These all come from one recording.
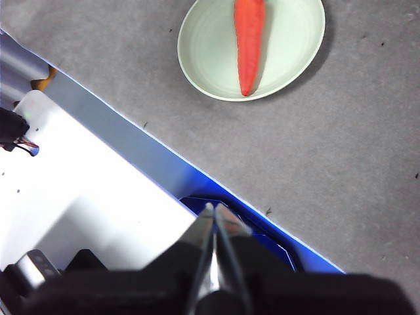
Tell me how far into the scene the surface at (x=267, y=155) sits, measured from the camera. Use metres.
0.371 m
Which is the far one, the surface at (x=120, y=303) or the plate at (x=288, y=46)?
the plate at (x=288, y=46)
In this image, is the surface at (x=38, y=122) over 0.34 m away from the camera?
yes
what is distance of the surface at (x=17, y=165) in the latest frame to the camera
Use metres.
0.484 m
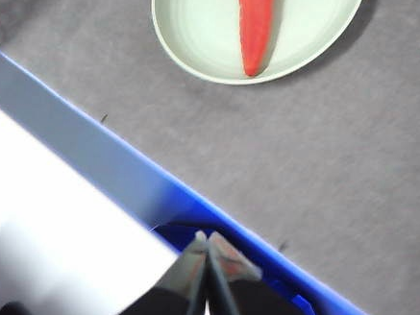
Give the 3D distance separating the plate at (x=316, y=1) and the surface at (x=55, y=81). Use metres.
0.277 m
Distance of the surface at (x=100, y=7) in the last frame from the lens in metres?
0.474 m
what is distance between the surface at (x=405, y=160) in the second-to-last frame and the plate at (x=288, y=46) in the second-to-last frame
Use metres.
0.198 m
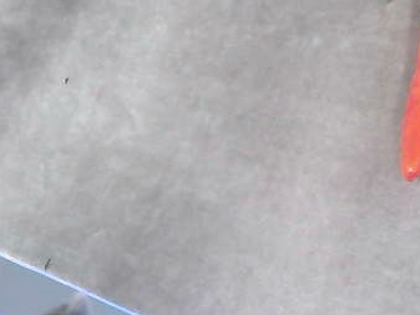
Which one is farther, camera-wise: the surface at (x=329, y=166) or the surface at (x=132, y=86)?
the surface at (x=132, y=86)
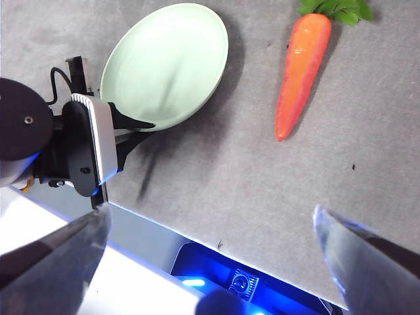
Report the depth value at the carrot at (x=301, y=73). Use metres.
0.314 m
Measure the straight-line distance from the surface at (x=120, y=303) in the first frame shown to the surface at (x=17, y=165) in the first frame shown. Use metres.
0.529 m
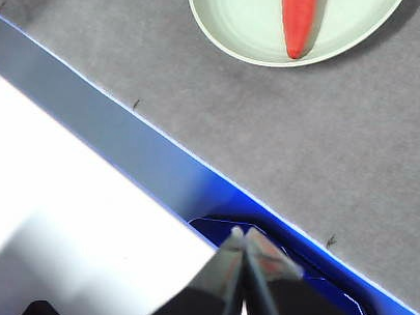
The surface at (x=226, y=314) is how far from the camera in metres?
0.093 m
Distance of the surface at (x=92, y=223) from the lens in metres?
0.420 m
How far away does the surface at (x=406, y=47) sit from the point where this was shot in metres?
0.362 m
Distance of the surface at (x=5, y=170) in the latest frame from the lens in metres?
0.471 m
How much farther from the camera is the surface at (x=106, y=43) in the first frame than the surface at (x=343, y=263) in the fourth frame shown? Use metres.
0.383 m
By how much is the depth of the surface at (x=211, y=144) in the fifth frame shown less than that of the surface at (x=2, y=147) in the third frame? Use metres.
0.111 m
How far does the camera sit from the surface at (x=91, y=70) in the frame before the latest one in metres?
0.492 m
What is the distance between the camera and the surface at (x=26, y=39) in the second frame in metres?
0.490 m
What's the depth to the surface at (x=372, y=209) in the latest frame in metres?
0.343 m
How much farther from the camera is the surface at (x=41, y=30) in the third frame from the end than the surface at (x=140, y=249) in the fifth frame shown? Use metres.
0.145 m
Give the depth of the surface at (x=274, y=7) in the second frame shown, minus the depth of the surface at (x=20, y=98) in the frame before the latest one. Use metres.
0.199 m
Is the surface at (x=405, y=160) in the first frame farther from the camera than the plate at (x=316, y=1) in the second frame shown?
no
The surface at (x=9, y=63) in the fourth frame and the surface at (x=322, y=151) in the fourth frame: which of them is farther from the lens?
the surface at (x=9, y=63) in the fourth frame
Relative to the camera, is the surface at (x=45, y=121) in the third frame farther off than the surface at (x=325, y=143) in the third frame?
yes
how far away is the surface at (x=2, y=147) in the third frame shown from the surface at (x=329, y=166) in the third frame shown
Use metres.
0.298 m
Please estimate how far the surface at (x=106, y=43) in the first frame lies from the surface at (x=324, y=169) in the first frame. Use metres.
0.397 m
